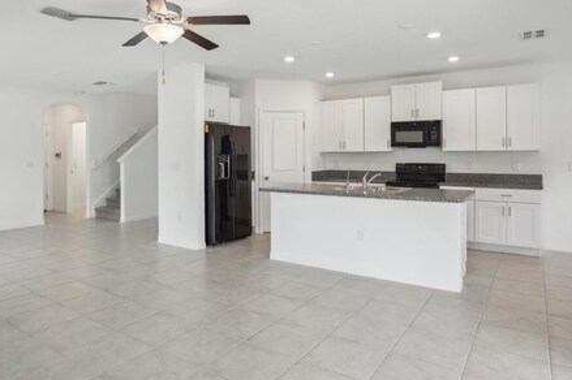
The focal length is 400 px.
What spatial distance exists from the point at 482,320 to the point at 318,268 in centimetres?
179

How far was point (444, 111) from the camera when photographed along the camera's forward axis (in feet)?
19.4

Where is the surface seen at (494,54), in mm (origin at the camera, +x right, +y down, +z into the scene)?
(2579, -1708, 5005)

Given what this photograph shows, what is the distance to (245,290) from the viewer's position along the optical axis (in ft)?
12.7

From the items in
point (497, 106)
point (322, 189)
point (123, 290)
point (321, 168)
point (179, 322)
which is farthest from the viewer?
point (321, 168)

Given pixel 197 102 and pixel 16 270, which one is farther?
pixel 197 102

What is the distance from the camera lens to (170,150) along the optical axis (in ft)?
18.4

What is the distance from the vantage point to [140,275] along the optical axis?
4.30 m

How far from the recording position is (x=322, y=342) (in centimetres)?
285

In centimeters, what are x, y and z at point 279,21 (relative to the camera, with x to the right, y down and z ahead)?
(-7, -157, 358)

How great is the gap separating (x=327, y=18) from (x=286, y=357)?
283 cm

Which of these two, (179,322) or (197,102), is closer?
(179,322)

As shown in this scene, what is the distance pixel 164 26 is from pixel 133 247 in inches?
146

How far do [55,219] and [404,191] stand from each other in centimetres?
702

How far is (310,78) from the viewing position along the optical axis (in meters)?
6.39

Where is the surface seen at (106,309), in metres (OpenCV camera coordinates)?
(-1.54, 1.01, 3.35)

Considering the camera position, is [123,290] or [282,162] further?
[282,162]

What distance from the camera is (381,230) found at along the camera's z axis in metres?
4.26

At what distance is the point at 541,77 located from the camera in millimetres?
5570

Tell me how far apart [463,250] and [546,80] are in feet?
9.93

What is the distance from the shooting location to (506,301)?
3.72m

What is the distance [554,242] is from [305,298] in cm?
401

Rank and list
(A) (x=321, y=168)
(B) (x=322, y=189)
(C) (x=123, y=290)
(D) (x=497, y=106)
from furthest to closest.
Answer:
1. (A) (x=321, y=168)
2. (D) (x=497, y=106)
3. (B) (x=322, y=189)
4. (C) (x=123, y=290)
